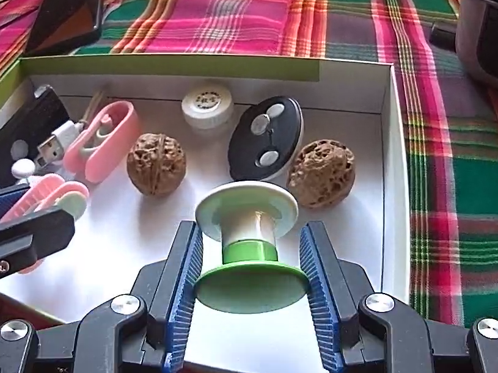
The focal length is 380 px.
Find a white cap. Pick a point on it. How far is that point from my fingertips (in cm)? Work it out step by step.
Where the fingertips would meet: pixel (250, 241), depth ≈ 12.9 cm
White cap: pixel (207, 107), depth ≈ 19.1 cm
Forward = object depth − fingertip depth = 19.1 − 12.9 = 6.2 cm
Right of the fingertips ≈ -2.2 cm
Down from the fingertips ≈ -5.2 cm
Total distance = √(forward² + right² + down²) = √(6.2² + (-2.2)² + (-5.2)²) = 8.4 cm
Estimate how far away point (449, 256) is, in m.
0.143
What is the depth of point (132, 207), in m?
0.177
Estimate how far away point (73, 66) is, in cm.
22.0
